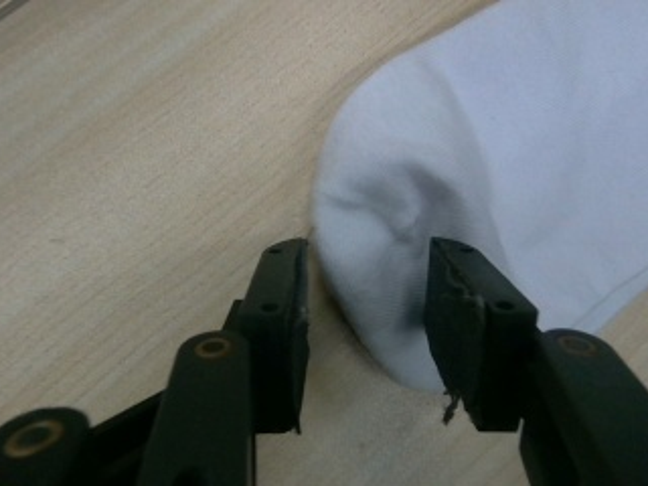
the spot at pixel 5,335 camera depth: 4.0 inches.
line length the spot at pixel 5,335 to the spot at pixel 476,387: 4.0 inches.
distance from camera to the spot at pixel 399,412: 4.5 inches.
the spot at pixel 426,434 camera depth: 4.6 inches.
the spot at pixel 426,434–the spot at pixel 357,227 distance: 2.4 inches.
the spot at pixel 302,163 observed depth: 4.5 inches.
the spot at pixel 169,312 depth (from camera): 4.2 inches.
